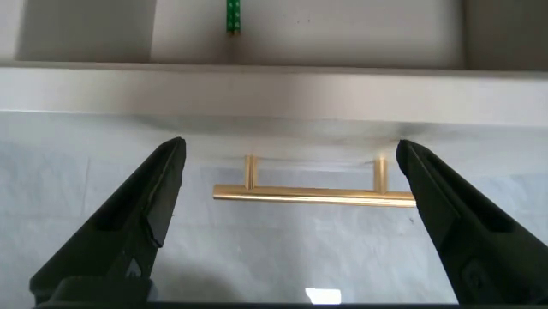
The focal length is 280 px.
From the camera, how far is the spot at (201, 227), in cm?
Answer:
63.0 centimeters
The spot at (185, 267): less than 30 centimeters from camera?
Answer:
no
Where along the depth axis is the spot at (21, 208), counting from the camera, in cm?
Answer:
68.5 centimeters
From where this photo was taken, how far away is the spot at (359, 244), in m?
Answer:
0.615 meters
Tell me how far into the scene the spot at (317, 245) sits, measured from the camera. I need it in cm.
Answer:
61.9 centimeters
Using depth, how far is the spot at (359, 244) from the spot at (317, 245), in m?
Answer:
0.092 meters
